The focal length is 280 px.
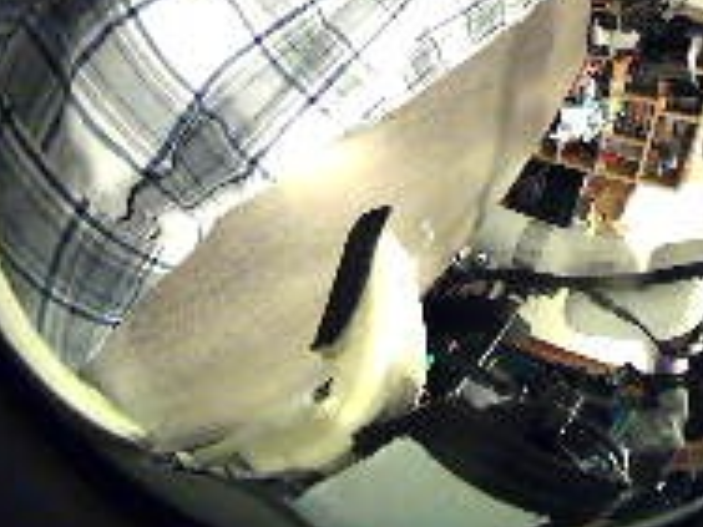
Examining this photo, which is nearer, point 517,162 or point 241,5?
point 241,5

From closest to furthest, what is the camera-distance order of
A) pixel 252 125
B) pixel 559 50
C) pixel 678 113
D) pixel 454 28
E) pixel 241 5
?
1. pixel 241 5
2. pixel 252 125
3. pixel 454 28
4. pixel 559 50
5. pixel 678 113

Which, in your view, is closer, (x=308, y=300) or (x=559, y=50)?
(x=308, y=300)

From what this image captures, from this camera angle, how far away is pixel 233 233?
16.9cm

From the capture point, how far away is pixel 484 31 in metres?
0.145

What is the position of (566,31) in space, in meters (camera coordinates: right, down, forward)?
(0.407, -0.381, 0.303)

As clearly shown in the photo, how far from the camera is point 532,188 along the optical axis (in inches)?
78.51

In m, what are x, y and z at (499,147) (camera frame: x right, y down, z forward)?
(0.187, -0.132, 0.317)

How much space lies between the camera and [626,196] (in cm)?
189.7

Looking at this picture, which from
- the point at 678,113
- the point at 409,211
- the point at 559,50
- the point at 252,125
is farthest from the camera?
the point at 678,113

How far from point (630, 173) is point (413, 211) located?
2.699 meters

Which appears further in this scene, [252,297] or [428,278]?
[428,278]

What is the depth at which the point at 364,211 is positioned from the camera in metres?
0.222

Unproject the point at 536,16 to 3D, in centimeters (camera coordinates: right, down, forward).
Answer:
(24.2, -29.2, 21.6)

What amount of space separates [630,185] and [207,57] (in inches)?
117.11

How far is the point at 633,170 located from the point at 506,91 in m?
2.646

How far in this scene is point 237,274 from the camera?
7.43 inches

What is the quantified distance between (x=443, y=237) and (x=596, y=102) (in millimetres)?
1651

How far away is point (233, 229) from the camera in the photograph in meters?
0.168

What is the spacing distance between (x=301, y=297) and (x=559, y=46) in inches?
21.69

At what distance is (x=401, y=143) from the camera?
7.99 inches

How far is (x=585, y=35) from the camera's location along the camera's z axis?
40.0 centimetres

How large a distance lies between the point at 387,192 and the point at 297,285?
0.316 ft
